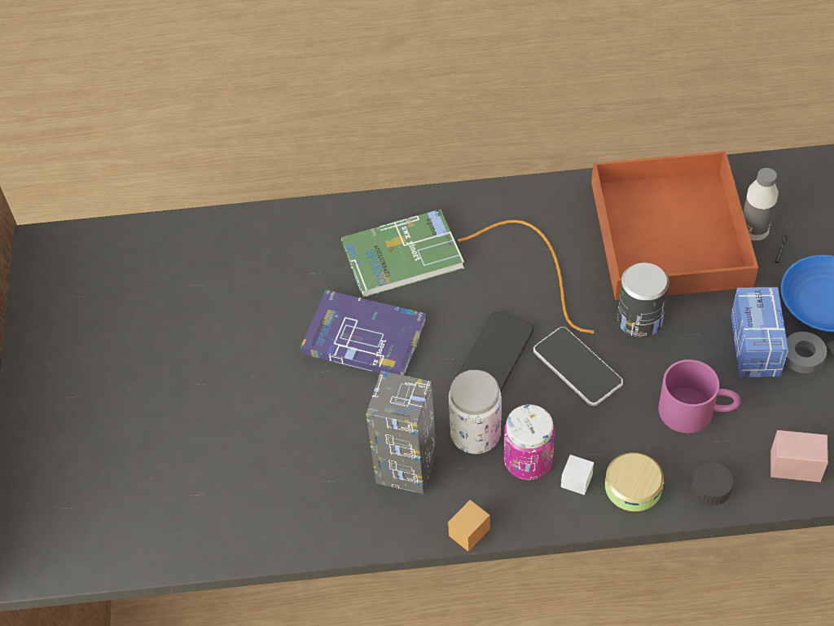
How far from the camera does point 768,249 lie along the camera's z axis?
7.749 feet

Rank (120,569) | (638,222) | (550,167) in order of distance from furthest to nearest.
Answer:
(550,167) > (638,222) > (120,569)

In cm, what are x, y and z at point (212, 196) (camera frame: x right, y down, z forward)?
(-51.8, -29.6, 356.9)

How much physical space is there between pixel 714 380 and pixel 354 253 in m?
0.640

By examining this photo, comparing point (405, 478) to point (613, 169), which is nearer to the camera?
point (405, 478)

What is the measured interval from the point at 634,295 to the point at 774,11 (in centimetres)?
196.3

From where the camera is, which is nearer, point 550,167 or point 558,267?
point 558,267

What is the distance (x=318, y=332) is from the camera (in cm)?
228.3

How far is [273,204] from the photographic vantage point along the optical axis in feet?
8.105

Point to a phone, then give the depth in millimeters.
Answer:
(578, 366), 2234 millimeters

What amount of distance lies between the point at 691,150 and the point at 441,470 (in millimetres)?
1712

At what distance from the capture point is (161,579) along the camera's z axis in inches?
81.17

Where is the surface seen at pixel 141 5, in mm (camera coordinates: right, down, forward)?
(-783, -874, 3998)

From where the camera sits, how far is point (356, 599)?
290.9 cm

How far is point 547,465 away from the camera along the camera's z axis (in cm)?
211.0

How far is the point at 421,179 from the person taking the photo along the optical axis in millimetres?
3568

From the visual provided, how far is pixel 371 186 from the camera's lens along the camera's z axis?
11.689ft

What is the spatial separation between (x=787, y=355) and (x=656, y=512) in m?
0.346
